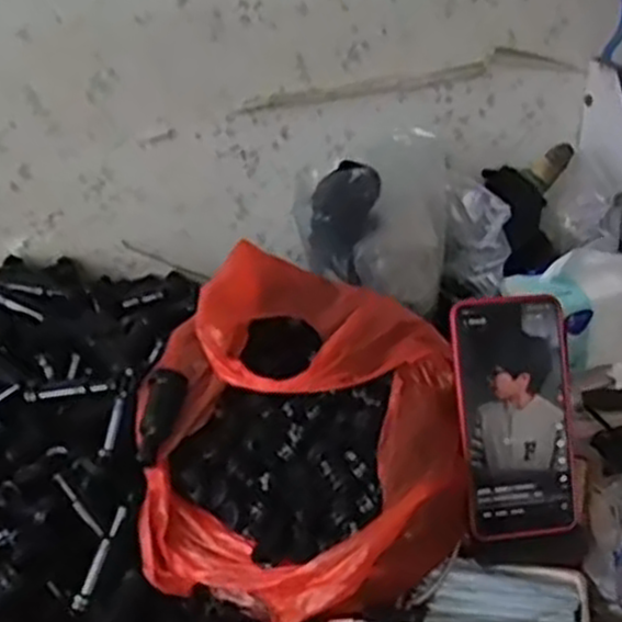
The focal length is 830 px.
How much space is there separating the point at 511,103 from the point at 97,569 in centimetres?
65.3

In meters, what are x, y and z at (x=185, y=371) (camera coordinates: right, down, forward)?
(-0.083, 0.044, 0.592)

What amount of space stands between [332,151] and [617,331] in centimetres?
32.5

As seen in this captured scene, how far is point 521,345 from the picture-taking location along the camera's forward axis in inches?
22.07

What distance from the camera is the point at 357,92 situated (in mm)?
845

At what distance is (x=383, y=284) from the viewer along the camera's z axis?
76.9 centimetres

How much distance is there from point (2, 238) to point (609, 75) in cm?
61.7

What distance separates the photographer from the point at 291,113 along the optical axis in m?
0.831

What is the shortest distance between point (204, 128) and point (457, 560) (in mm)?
452

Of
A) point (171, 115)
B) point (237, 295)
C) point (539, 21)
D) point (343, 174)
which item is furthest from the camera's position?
point (539, 21)

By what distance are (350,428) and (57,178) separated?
1.186ft

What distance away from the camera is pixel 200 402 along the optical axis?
569 millimetres

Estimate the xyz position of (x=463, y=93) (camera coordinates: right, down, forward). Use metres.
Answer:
(0.160, -0.216, 0.891)

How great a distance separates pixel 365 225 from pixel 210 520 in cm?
32.3

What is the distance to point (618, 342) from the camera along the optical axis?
0.781m

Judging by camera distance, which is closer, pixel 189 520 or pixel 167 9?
pixel 189 520

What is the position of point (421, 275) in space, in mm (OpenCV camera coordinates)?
(105, -31, 790)

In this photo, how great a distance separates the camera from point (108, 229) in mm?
807

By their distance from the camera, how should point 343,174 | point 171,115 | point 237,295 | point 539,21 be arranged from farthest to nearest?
point 539,21 → point 171,115 → point 343,174 → point 237,295

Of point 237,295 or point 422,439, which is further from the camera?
point 237,295

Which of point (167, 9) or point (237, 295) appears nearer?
point (237, 295)

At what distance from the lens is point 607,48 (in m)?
0.931

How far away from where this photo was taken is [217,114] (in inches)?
31.79
